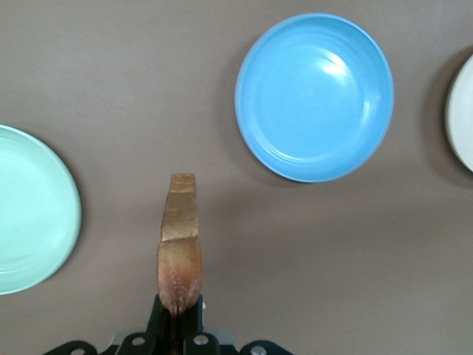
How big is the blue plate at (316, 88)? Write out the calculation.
Physical size ≈ 19.7 cm
Edges: (314, 13), (314, 181)
Apparent size = 181 − 13 = 168 px
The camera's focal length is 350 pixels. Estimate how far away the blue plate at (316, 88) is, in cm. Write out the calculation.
Distance = focal length × physical size / apparent size = 350 × 19.7 / 168 = 41.0 cm
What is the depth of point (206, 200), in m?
0.437
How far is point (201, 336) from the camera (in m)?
0.119
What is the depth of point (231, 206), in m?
0.443
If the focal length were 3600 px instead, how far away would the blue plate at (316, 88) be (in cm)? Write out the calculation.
Distance = focal length × physical size / apparent size = 3600 × 19.7 / 168 = 422.1 cm
